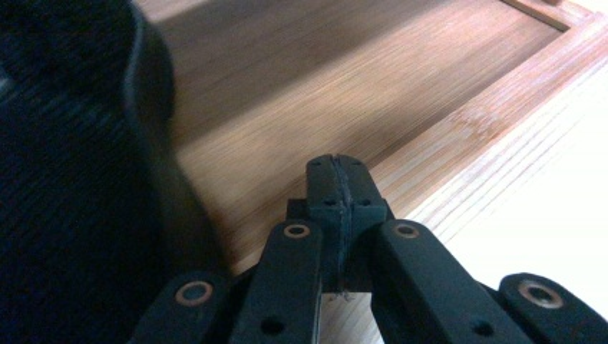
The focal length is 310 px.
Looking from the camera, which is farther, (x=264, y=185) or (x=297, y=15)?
(x=297, y=15)

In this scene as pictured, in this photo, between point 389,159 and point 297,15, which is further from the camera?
point 297,15

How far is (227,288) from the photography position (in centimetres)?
5.7

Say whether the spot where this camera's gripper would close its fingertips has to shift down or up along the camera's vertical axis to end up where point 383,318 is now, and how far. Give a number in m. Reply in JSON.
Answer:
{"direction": "down", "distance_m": 0.026}

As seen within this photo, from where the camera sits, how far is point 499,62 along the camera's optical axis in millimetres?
154

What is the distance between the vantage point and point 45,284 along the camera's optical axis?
0.091 metres

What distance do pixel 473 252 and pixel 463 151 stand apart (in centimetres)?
4.1

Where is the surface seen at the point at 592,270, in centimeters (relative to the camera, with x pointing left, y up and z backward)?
(-10.0, -3.4, -10.7)

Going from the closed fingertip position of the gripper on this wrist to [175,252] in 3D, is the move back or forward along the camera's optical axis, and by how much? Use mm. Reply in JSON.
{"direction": "back", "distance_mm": 22}

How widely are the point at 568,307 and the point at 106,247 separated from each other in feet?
0.371

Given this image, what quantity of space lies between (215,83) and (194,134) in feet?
0.104

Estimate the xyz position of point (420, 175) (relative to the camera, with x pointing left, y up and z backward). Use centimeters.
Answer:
(-4.6, -0.1, -12.3)

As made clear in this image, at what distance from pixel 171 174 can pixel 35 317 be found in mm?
55

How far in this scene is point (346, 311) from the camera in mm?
97

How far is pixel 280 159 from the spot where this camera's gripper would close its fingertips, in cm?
3.0

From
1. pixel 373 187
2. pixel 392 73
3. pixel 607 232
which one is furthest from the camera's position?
pixel 392 73

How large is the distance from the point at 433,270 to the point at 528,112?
11.7cm

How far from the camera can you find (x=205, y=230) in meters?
0.108

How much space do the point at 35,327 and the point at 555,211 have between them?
0.177 metres

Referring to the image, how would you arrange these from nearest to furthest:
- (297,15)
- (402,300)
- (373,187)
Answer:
1. (402,300)
2. (373,187)
3. (297,15)

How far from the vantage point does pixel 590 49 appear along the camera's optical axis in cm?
15.2

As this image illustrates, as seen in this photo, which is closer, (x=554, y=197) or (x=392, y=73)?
(x=554, y=197)

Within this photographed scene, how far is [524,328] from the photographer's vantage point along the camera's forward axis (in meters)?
0.051

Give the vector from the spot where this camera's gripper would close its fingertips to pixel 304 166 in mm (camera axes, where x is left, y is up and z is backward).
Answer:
(9, 10, -16)

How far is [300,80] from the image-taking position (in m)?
0.154

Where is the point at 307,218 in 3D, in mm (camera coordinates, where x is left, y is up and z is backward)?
(-1, -12, -82)

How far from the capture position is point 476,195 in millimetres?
121
